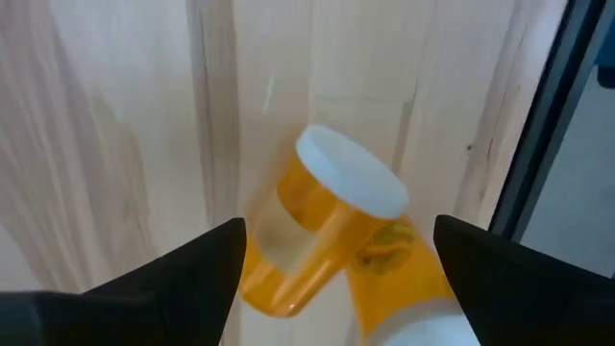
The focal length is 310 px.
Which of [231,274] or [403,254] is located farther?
[403,254]

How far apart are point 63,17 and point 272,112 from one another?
74 mm

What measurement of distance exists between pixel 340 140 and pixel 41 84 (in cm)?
10.9

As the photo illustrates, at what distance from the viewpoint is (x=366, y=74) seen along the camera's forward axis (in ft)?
0.394

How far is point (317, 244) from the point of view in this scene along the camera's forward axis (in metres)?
0.103

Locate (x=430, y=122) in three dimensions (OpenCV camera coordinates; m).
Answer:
(0.051, -0.023, 0.132)

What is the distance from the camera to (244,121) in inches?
4.83

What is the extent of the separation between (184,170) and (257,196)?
32 millimetres

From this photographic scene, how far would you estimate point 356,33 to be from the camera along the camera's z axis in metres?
0.113

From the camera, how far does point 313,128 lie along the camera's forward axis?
0.399ft

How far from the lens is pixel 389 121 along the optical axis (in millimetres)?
130

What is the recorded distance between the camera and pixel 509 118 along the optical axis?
0.136 m

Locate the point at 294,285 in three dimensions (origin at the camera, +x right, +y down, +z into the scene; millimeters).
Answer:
(-5, 38, 108)

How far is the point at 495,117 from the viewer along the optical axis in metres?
0.134

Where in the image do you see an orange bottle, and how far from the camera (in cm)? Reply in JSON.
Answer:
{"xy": [299, 239], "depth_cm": 10.5}

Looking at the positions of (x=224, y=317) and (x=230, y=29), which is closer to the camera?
(x=224, y=317)

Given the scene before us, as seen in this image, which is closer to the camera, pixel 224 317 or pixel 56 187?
pixel 224 317

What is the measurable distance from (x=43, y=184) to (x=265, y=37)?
10.6 cm
